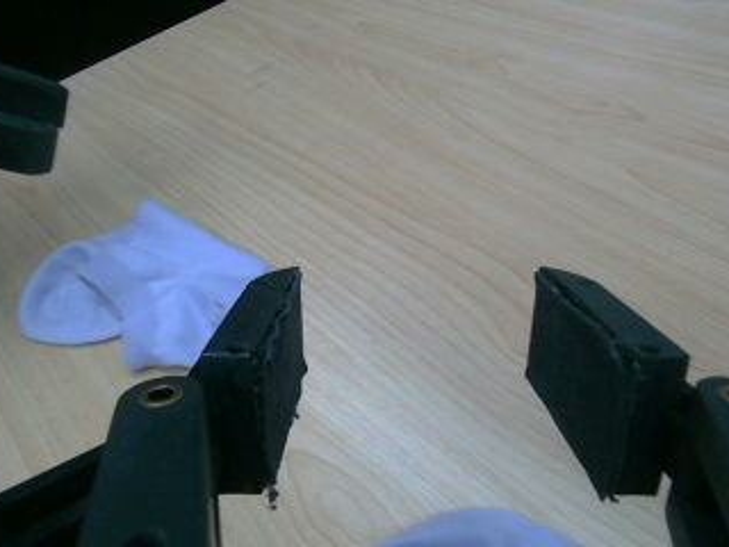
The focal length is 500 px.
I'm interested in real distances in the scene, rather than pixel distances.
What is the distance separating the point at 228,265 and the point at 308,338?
0.196 ft

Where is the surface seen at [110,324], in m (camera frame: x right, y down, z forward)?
(-0.125, 0.025, 0.247)

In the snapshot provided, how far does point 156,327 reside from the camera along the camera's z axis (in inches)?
9.20

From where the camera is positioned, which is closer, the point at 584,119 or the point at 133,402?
the point at 133,402

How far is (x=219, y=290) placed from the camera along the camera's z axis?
0.242m

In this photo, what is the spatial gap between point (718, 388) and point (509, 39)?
1.221ft

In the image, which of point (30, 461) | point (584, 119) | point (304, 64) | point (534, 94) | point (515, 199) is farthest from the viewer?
point (304, 64)

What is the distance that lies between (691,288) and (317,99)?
26.4cm

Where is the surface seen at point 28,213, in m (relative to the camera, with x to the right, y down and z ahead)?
(-0.214, -0.038, 0.317)

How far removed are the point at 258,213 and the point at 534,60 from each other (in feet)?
0.747

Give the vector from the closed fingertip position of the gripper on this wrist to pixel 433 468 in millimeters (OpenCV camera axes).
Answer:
(14, 66, 70)

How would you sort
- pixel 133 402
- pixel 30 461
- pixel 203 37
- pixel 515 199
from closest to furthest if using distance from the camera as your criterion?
pixel 133 402 < pixel 30 461 < pixel 515 199 < pixel 203 37

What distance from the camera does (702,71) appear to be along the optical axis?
12.49 inches

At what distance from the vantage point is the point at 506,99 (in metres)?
0.325

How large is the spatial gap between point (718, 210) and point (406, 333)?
16.9 centimetres

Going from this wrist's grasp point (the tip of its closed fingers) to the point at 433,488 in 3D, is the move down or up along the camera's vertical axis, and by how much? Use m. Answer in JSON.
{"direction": "down", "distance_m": 0.071}

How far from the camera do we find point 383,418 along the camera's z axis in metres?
0.197

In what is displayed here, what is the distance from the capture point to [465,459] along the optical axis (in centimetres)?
18.3

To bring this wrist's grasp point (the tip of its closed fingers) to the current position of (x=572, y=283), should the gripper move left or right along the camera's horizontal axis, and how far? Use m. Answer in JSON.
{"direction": "right", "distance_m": 0.027}

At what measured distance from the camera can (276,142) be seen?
330mm

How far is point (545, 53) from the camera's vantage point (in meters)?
0.356

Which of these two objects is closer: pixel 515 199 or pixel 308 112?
pixel 515 199

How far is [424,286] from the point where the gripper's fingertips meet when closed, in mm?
126

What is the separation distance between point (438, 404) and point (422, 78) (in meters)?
0.250

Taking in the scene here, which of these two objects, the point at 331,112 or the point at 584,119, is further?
the point at 331,112

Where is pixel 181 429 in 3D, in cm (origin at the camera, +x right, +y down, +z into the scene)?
(-2.2, 1.9, 6.1)

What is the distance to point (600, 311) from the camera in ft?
0.260
